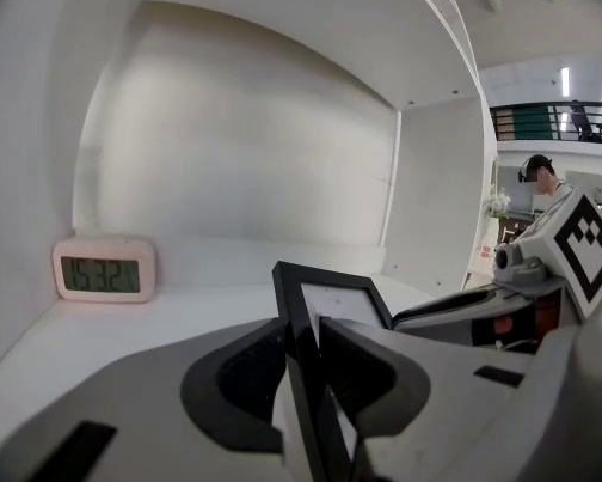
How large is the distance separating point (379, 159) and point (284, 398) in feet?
1.809

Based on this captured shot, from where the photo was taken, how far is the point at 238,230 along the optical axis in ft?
1.110

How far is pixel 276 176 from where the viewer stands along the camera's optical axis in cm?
35.2

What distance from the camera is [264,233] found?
1.194 feet

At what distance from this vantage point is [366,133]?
1.400ft

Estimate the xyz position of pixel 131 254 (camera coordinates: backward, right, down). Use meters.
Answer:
(-0.167, -0.201, 0.018)

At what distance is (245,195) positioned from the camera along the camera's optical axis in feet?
1.093

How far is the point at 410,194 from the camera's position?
44.0 centimetres

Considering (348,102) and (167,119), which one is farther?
(348,102)

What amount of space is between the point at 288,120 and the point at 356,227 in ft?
1.032

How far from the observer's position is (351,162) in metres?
0.427

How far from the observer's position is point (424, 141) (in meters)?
0.390

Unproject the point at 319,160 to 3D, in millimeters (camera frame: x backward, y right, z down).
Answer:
(-388, 43, -183)

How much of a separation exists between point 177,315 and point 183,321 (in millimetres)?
15

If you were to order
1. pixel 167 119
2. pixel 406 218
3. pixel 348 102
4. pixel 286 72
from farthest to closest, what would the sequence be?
pixel 406 218 → pixel 348 102 → pixel 286 72 → pixel 167 119

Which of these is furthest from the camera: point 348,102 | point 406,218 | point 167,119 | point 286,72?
point 406,218

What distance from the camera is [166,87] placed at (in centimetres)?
21.7

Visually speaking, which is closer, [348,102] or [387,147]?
[348,102]

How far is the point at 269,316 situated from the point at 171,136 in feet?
1.118

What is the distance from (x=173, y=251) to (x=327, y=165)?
359 mm

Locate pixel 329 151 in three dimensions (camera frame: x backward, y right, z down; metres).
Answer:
(-0.392, 0.067, -0.210)

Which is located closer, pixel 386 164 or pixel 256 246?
pixel 256 246

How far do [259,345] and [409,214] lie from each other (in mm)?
497
